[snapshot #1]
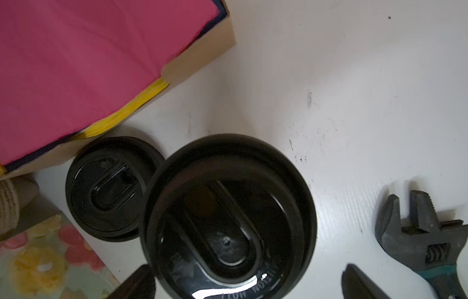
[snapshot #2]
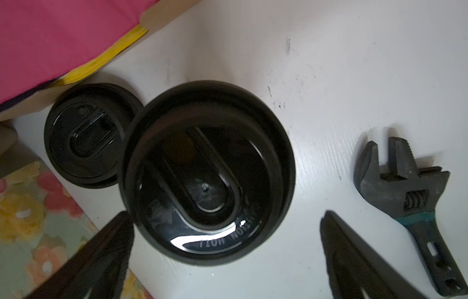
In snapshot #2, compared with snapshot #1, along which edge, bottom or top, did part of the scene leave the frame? Top.
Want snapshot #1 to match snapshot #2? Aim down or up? Down.
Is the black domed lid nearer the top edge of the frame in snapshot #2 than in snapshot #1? Yes.
